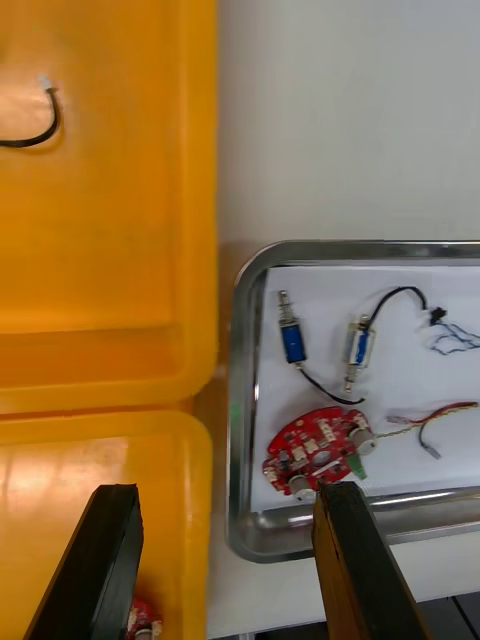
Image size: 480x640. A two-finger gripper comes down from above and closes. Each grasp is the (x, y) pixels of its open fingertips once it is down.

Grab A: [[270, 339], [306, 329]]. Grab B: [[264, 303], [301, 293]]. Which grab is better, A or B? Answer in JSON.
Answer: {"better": "A", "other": "slips"}

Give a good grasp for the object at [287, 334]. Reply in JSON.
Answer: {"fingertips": [[263, 332], [310, 318]]}

